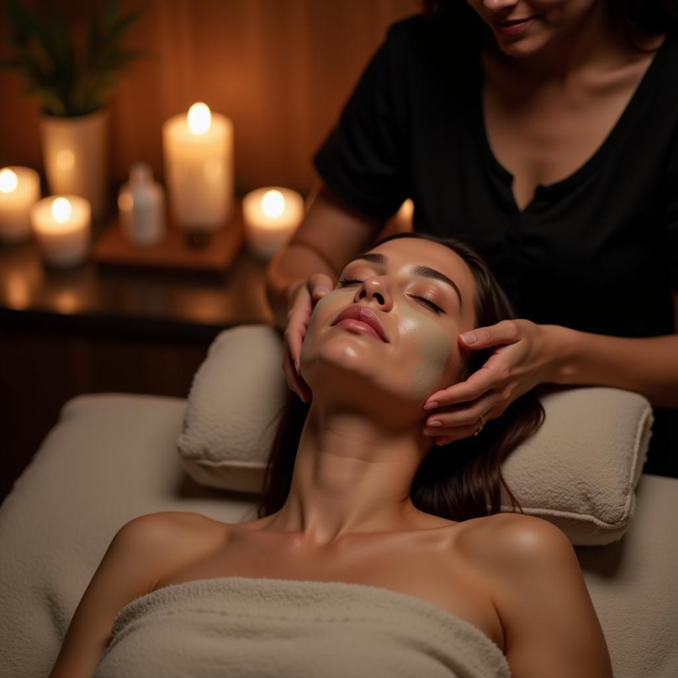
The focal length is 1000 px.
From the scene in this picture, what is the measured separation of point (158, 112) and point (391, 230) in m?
0.65

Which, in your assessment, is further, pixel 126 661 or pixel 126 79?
pixel 126 79

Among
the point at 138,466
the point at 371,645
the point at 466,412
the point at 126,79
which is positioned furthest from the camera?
the point at 126,79

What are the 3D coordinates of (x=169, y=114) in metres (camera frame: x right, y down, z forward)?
(-0.40, -0.53, 2.35)

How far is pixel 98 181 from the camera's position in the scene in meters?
2.35

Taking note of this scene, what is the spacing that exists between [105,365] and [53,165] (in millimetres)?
475

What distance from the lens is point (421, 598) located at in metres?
1.15

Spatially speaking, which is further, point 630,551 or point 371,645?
point 630,551

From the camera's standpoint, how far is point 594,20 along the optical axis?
4.75 feet

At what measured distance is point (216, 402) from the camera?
153cm

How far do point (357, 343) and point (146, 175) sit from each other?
44.6 inches

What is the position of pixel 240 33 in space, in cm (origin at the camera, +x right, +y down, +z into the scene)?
(-22, -67, 221)

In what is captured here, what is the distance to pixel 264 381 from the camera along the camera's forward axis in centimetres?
155

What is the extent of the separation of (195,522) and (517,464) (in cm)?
45

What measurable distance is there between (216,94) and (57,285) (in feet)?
1.87

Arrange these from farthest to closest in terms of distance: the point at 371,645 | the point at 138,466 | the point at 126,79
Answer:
1. the point at 126,79
2. the point at 138,466
3. the point at 371,645

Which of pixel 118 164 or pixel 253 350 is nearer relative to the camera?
pixel 253 350

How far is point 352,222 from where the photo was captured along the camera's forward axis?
1687 millimetres

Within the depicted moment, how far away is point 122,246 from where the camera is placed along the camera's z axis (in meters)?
2.23

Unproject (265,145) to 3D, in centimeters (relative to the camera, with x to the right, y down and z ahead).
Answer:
(-17, -46, 236)

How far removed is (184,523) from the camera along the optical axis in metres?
1.32

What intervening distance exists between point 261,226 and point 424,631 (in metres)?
1.27

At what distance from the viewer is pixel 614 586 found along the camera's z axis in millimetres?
1371
